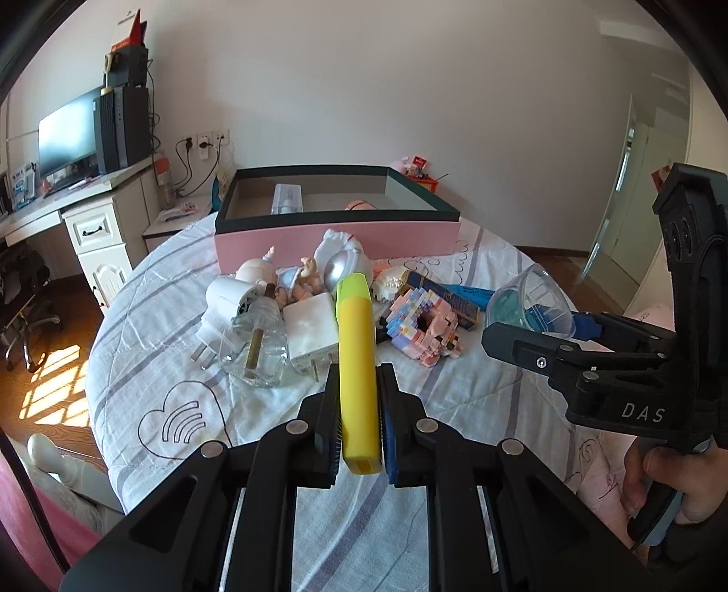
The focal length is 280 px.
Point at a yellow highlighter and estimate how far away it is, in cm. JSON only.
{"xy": [357, 342], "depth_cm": 10.9}
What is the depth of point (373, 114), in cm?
122.5
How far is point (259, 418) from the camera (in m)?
0.153
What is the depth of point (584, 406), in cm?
7.1
